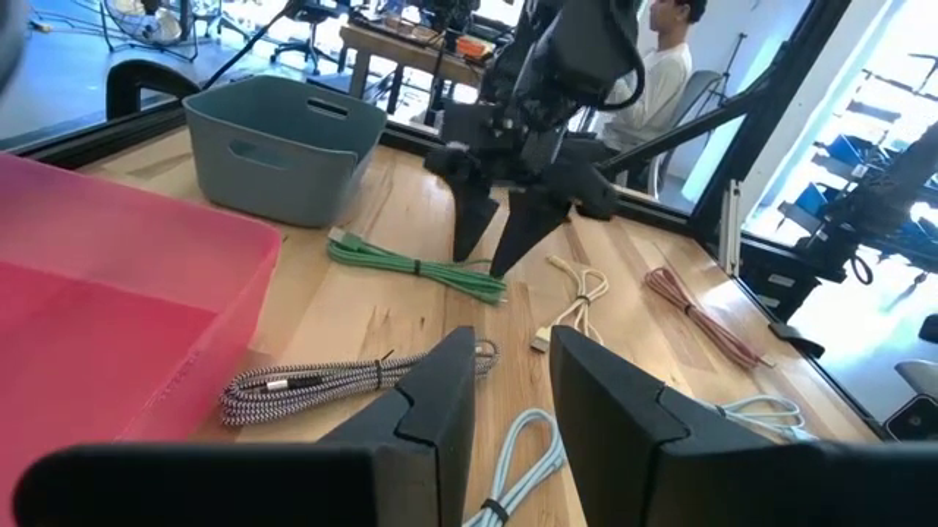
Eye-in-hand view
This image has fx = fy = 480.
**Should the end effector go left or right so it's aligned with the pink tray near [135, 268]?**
Looks like left.

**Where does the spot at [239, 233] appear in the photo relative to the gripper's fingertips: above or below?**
The spot at [239, 233] appears above the gripper's fingertips in the photo.

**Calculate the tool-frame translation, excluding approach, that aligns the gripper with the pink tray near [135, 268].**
The gripper should go 20.5 centimeters left and 3.8 centimeters down.

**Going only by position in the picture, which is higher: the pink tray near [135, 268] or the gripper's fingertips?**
In the picture, the pink tray near [135, 268] appears higher than the gripper's fingertips.

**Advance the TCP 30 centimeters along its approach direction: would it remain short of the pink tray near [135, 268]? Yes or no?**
no

